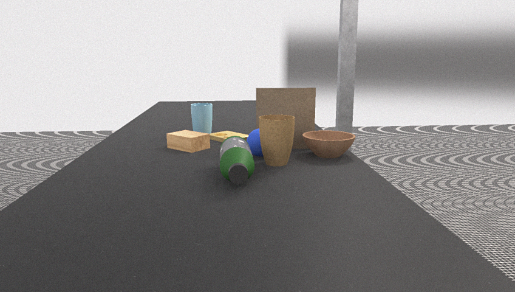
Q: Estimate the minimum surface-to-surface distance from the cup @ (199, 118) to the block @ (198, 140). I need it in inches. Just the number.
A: 3
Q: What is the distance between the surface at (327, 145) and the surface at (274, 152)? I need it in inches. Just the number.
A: 4
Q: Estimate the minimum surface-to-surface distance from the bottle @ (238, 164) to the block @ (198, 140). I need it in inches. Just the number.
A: 5
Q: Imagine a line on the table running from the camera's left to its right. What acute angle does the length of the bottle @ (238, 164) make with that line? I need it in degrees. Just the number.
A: 85
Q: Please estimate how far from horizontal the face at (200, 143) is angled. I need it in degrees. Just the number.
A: 90
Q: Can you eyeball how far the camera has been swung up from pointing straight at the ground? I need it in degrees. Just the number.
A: 77
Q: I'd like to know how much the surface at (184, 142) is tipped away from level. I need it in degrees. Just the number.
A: 90
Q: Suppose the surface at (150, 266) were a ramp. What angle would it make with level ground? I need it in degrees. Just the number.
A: 0
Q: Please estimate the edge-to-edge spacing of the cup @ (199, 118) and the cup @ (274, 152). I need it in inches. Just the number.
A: 10
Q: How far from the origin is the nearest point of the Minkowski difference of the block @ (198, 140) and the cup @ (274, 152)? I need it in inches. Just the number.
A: 6
